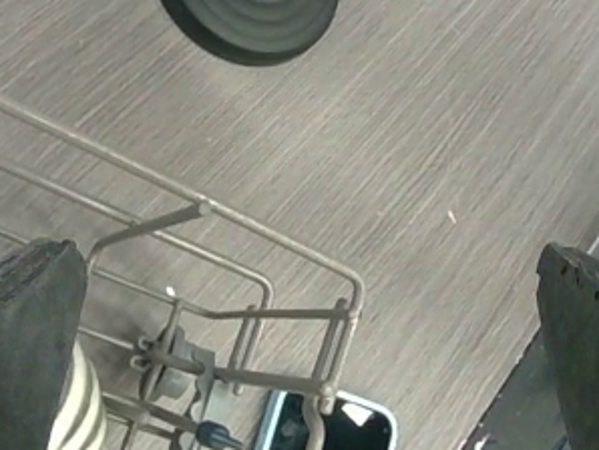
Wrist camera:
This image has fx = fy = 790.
1. Depth reading at point [441, 250]?
0.482 meters
2. How far away from the viewer does point [11, 376] sit?
0.118 meters
3. Which is further into the scene, point [208, 157] or point [252, 314]?
Point [208, 157]
4. Determine whether point [87, 77] is positioned farther from the camera than point [386, 274].
No
5. what is distance of point [479, 346] to the camera
0.487 meters
6. Can you estimate how far point [87, 77] is from point [252, 314]?
0.158 meters
